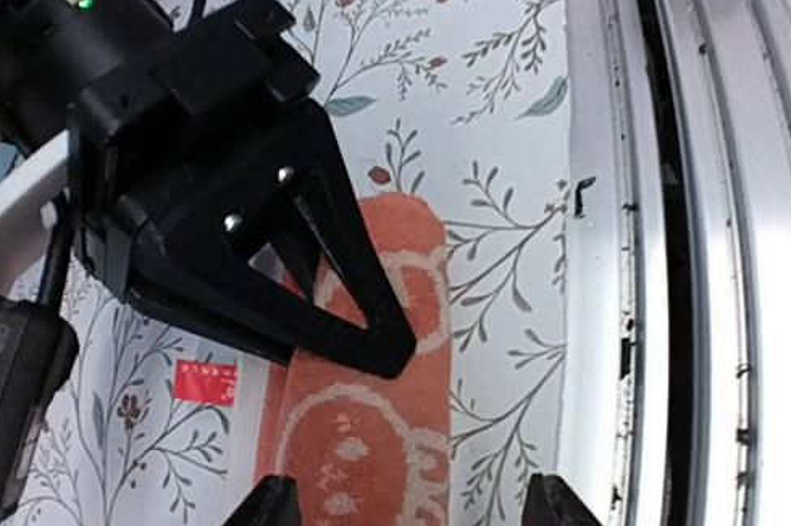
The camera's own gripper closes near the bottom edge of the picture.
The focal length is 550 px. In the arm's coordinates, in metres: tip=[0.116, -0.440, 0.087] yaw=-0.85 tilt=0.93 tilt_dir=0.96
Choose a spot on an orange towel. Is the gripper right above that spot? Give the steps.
Orange towel: pixel (359, 439)
Spot straight below the gripper: (487, 486)
Offset right in the image ≈ -0.024 m
Offset up in the image ≈ 0.013 m
Image right, in the arm's axes = (cos(yaw), sin(yaw)) = (cos(-0.85), sin(-0.85)) = (0.660, -0.751)
Image up, in the arm's axes = (-sin(yaw), cos(yaw)) = (0.751, 0.660)
Move = offset right × image right + offset up × image up = -0.024 × (0.660, -0.751) + 0.013 × (0.751, 0.660) = (-0.006, 0.027) m
Goal = tip + move = (0.116, -0.440) + (-0.006, 0.027) = (0.110, -0.413) m
Distance to move = √((-0.006)² + 0.027²) = 0.028 m
Lined up (within 0.02 m)? 0.028 ≥ 0.02, so no
